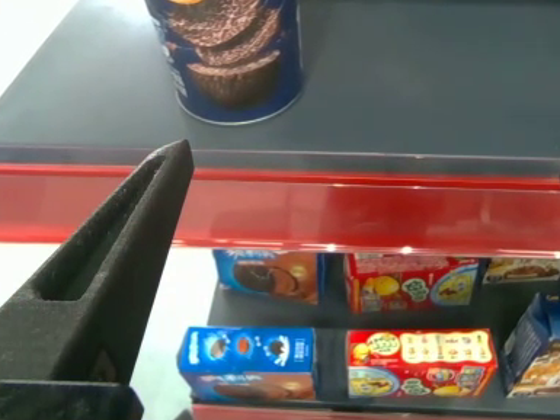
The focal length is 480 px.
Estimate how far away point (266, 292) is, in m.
0.60
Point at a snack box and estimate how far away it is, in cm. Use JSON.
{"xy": [415, 364], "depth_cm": 46.3}
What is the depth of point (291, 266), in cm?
55.6
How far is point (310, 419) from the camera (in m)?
0.51
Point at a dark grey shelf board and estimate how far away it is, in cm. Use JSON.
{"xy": [515, 39], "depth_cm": 27.2}
